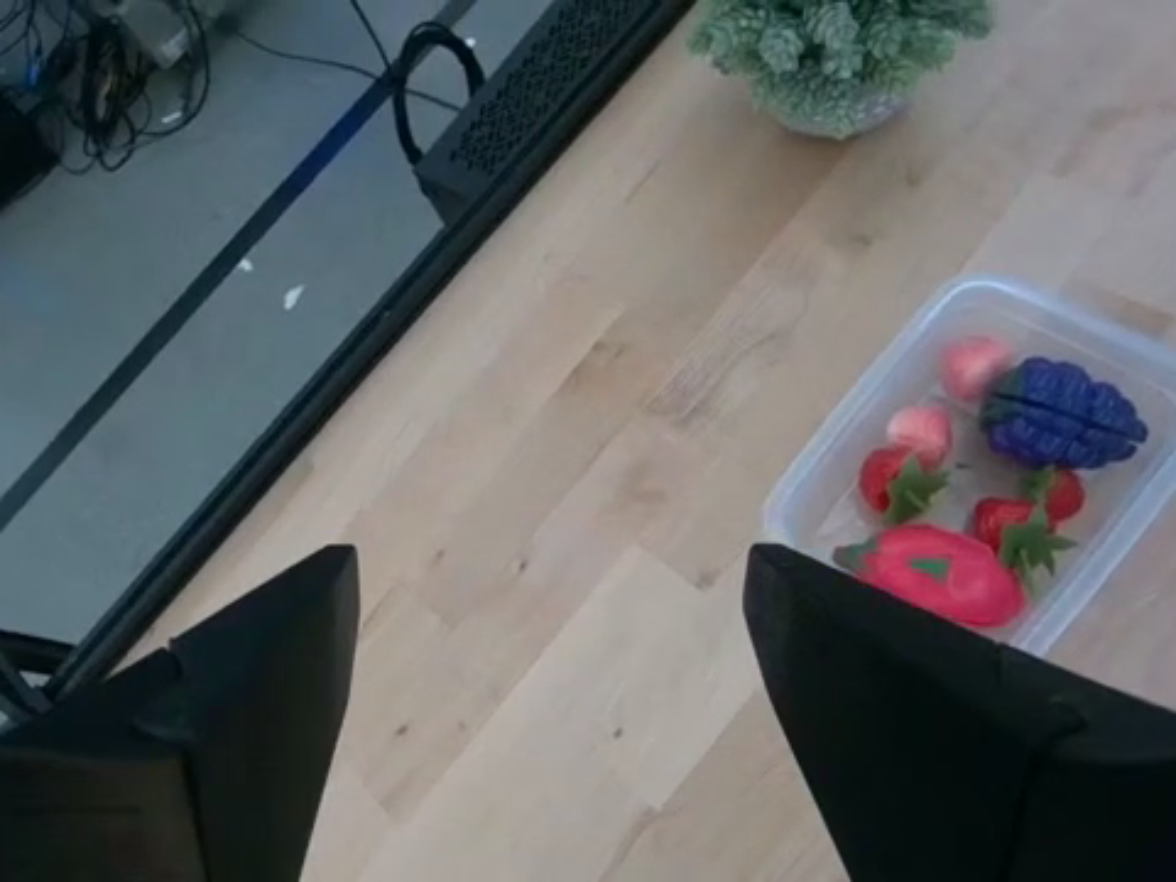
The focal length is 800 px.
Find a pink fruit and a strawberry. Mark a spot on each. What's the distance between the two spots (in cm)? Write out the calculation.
Pink fruit: pixel (978, 356), depth ~ 38.0 cm
Strawberry: pixel (902, 481), depth ~ 36.5 cm
Difference in the image plane ~ 7.5 cm
Depth difference = 38.0 - 36.5 = 1.5 cm
Total distance = sqrt(difference in the image plane**2 + depth difference**2) = sqrt(7.5**2 + 1.5**2) = 7.6 cm
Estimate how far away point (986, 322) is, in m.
0.380
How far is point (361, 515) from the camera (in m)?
0.486
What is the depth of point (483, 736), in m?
0.416
